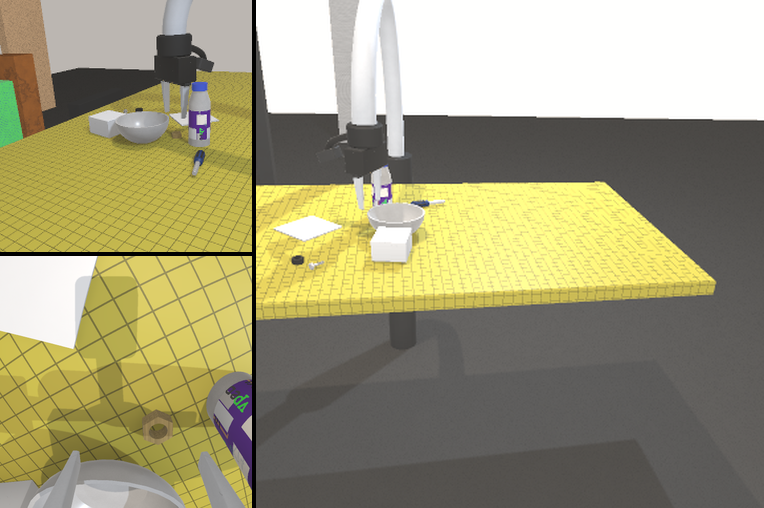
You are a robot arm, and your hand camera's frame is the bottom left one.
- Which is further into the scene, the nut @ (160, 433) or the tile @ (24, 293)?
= nut
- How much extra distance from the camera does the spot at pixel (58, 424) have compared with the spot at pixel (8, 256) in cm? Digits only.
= 4.5
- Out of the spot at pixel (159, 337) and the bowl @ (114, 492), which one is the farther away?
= bowl @ (114, 492)
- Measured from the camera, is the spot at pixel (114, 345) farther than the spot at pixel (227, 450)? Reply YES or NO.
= NO
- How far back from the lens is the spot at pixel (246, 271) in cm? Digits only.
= 11.3
